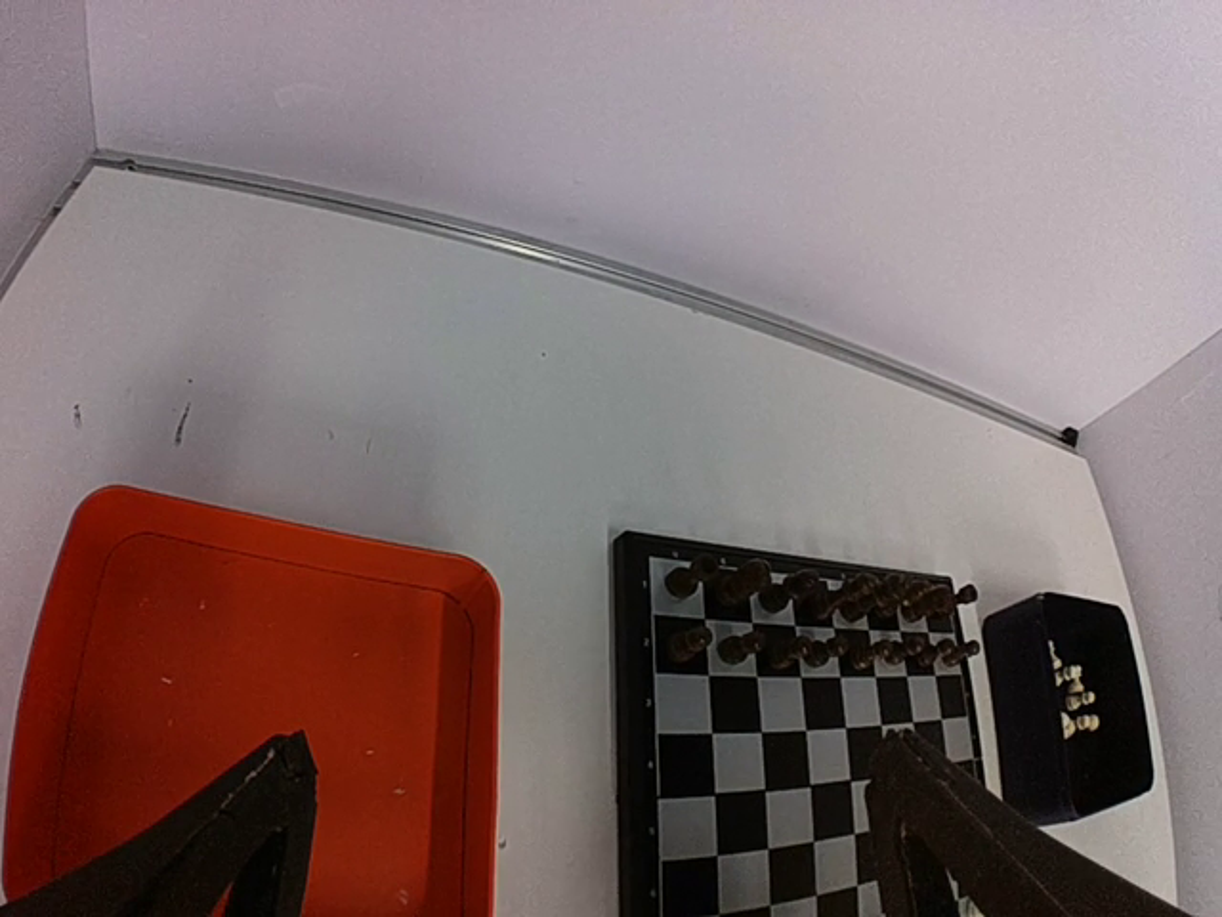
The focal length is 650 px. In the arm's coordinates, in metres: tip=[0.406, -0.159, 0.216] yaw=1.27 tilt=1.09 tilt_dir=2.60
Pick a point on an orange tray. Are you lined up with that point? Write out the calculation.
Orange tray: at (205, 631)
Where the gripper would land if lowered vertically: (397, 799)
Error right in the image ≈ -0.097 m
Error up in the image ≈ 0.061 m
Image right, in the arm's axes = (cos(yaw), sin(yaw)) = (cos(1.27), sin(1.27)) = (0.296, 0.955)
Image up, in the arm's axes = (-sin(yaw), cos(yaw)) = (-0.955, 0.296)
Move = error right × image right + error up × image up = -0.097 × (0.296, 0.955) + 0.061 × (-0.955, 0.296) = (-0.087, -0.075) m
Target = tip + move = (0.406, -0.159) + (-0.087, -0.075) = (0.319, -0.234) m
Distance to move = √((-0.087)² + (-0.075)²) = 0.115 m
Lined up (within 0.02 m)? 0.115 ≥ 0.02, so no
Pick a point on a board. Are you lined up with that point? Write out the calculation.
Board: at (739, 759)
Where the gripper would land if lowered vertically: (397, 799)
Error right in the image ≈ 0.169 m
Error up in the image ≈ 0.027 m
Image right, in the arm's axes = (cos(yaw), sin(yaw)) = (cos(1.27), sin(1.27)) = (0.296, 0.955)
Image up, in the arm's axes = (-sin(yaw), cos(yaw)) = (-0.955, 0.296)
Move = error right × image right + error up × image up = 0.169 × (0.296, 0.955) + 0.027 × (-0.955, 0.296) = (0.024, 0.169) m
Target = tip + move = (0.406, -0.159) + (0.024, 0.169) = (0.430, 0.010) m
Distance to move = √(0.024² + 0.169²) = 0.171 m
Lined up (within 0.02 m)? 0.171 ≥ 0.02, so no
